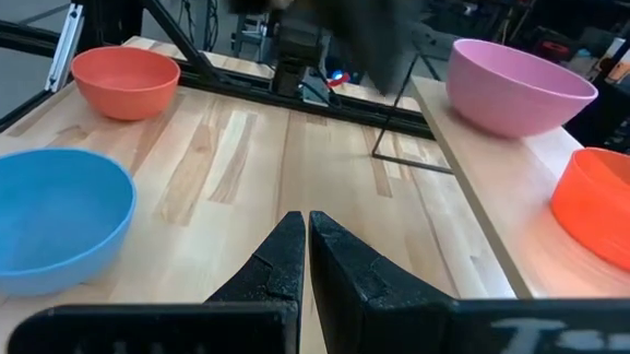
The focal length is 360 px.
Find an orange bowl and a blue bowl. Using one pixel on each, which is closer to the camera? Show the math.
Orange bowl: at (126, 77), depth ≈ 57.6 cm
Blue bowl: at (32, 215), depth ≈ 34.8 cm
Compare the depths: 34.8 < 57.6
Answer: blue bowl
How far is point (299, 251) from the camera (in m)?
0.078
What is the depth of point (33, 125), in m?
0.486
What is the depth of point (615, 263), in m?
0.255
